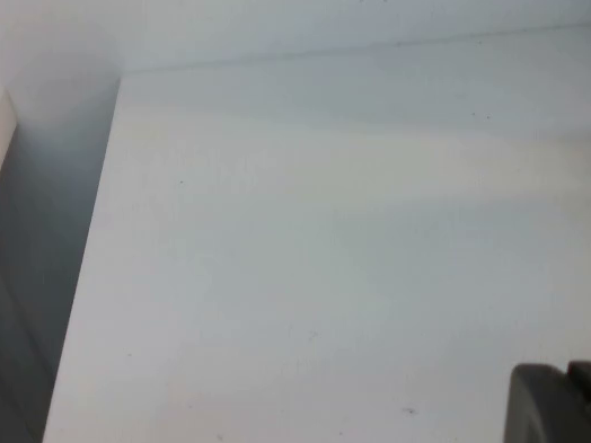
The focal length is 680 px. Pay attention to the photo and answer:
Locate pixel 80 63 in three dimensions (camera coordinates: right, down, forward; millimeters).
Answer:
(-174, -128, 557)

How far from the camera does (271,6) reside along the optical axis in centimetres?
55.1

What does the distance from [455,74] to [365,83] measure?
0.069m

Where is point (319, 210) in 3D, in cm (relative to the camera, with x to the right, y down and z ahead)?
(1.5, -0.7, 41.5)

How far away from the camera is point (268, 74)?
557 millimetres

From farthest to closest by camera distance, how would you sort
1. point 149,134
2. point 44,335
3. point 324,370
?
point 44,335 → point 149,134 → point 324,370

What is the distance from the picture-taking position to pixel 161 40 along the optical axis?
55.5 centimetres

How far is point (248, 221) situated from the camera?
410 millimetres

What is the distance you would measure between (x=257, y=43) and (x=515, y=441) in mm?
500

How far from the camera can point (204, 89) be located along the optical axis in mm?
543

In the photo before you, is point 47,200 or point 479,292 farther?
point 47,200

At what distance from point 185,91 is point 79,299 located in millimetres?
229

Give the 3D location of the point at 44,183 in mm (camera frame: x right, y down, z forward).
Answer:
(-228, -35, 622)

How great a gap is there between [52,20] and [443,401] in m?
0.416

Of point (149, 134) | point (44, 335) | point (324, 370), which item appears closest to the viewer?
point (324, 370)

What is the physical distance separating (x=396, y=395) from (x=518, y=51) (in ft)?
1.178

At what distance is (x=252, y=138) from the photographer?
0.484 metres

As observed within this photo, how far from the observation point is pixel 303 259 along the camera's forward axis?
38.0 cm

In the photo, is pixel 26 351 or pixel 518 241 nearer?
pixel 518 241

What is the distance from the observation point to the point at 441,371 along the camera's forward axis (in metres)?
0.315

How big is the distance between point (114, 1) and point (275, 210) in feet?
0.771

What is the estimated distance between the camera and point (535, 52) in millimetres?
556

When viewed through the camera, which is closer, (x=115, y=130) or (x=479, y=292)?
(x=479, y=292)
